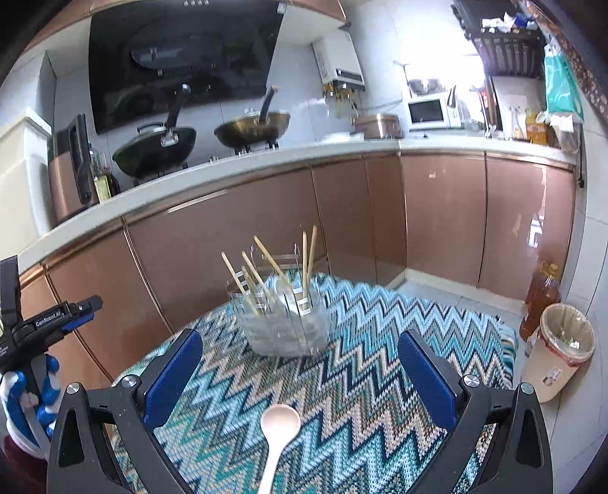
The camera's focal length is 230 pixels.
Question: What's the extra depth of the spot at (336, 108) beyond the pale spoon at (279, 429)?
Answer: 115.3 cm more distance.

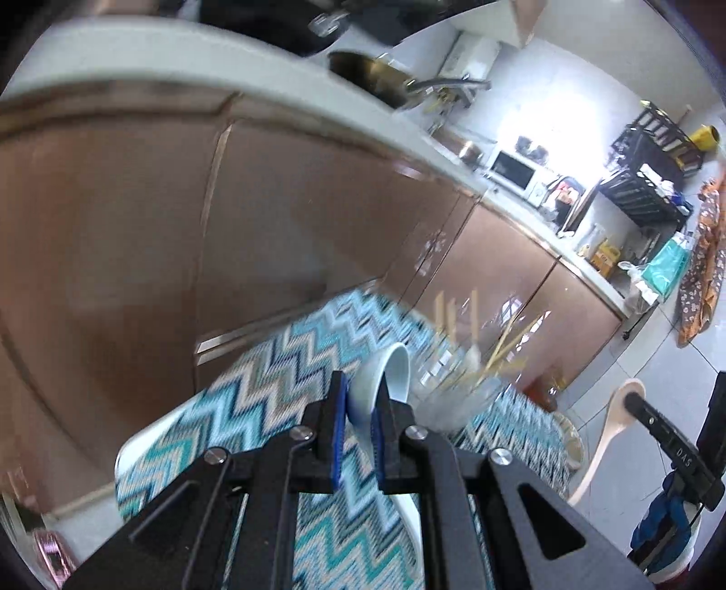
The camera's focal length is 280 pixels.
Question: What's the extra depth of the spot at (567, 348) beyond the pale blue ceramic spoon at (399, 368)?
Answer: 87.5 cm more distance.

